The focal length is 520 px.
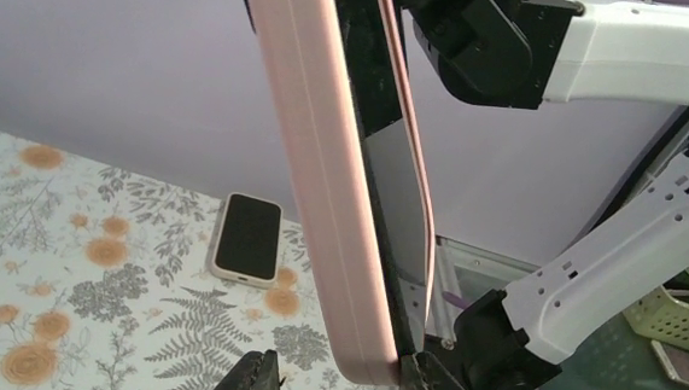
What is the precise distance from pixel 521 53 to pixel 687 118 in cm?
55.8

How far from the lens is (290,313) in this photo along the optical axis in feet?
1.892

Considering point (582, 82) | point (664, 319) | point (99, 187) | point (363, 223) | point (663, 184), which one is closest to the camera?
point (363, 223)

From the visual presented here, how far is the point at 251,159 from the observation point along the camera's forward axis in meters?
0.722

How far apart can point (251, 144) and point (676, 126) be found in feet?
1.850

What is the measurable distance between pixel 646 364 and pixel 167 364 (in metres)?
0.665

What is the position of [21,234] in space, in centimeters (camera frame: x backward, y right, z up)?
(-52.0, -33.0, -4.0)

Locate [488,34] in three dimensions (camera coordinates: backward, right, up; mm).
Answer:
(-248, 68, 76)

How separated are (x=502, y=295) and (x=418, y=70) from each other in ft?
1.026

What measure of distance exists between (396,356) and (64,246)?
53.0 cm

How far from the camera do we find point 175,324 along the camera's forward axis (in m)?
0.509

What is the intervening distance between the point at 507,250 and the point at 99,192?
0.592 meters

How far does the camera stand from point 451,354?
0.579 metres

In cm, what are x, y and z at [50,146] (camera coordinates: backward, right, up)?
(-64.0, -36.9, 6.1)

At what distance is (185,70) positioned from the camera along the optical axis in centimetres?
65.0

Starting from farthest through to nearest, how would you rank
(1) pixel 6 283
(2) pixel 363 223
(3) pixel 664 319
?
(3) pixel 664 319, (1) pixel 6 283, (2) pixel 363 223

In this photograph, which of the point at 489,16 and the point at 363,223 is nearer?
the point at 363,223

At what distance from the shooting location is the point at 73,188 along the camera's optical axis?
0.599m

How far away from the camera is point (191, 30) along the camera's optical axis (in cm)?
62.3

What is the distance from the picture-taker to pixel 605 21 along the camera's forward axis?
10.72 inches

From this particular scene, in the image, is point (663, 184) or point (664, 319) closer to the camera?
point (663, 184)

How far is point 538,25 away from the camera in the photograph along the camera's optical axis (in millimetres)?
263

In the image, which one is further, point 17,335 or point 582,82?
point 17,335
